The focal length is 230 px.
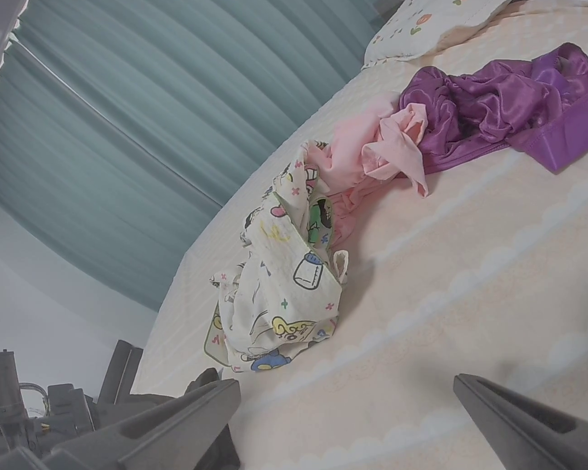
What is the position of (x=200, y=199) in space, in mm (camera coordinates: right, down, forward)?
(-692, -270, 1733)

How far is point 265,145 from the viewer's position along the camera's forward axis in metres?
1.53

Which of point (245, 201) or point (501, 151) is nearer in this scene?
point (501, 151)

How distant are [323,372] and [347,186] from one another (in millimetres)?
195

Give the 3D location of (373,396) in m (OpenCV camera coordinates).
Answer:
(0.053, 0.116, 0.138)

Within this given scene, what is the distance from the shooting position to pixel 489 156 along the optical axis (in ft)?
0.59

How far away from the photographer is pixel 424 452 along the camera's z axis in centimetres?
8.8

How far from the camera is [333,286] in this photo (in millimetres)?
186

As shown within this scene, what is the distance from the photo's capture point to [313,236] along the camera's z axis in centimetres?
27.3

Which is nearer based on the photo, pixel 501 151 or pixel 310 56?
pixel 501 151

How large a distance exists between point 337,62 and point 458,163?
1404mm

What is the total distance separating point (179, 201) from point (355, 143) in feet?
5.81

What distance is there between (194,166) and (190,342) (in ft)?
4.53

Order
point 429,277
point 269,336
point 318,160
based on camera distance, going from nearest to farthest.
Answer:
point 429,277 → point 269,336 → point 318,160

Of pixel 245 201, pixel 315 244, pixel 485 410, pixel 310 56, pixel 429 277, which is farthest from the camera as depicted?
pixel 310 56

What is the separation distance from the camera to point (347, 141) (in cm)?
23.7

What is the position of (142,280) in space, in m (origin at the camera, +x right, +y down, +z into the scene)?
(-1.530, 0.406, 2.169)

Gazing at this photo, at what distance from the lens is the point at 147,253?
6.539 ft

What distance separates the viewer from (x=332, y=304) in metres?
0.19

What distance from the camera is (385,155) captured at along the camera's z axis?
20.4 cm

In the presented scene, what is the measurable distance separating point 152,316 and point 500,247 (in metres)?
2.98

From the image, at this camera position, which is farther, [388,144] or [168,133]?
[168,133]

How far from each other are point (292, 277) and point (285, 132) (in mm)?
1463
